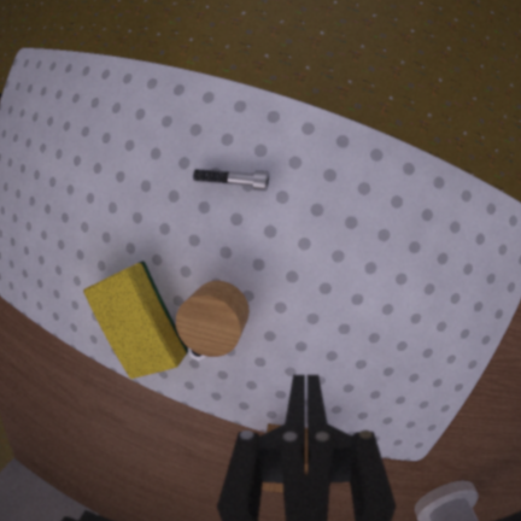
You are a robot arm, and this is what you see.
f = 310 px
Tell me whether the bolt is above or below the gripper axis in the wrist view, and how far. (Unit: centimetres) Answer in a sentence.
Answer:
In the end effector frame, the vertical misalignment between the approach axis and the bolt is 10.6 centimetres up.
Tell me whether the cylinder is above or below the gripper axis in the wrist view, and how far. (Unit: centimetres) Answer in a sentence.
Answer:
In the end effector frame, the vertical misalignment between the approach axis and the cylinder is 0.7 centimetres up.
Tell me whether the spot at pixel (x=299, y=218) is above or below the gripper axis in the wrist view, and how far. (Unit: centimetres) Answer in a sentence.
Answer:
In the end effector frame, the vertical misalignment between the approach axis and the spot at pixel (x=299, y=218) is 7.5 centimetres up.
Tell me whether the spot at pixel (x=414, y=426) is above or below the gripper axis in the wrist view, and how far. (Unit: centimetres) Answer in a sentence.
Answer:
In the end effector frame, the vertical misalignment between the approach axis and the spot at pixel (x=414, y=426) is 13.7 centimetres down.
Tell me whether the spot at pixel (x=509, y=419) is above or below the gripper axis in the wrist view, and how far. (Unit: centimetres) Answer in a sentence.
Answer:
In the end effector frame, the vertical misalignment between the approach axis and the spot at pixel (x=509, y=419) is 15.9 centimetres down.
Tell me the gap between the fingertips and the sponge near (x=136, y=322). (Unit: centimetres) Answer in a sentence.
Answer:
The separation between the fingertips and the sponge near (x=136, y=322) measures 15.9 centimetres.
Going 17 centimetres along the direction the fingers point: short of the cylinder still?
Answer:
no
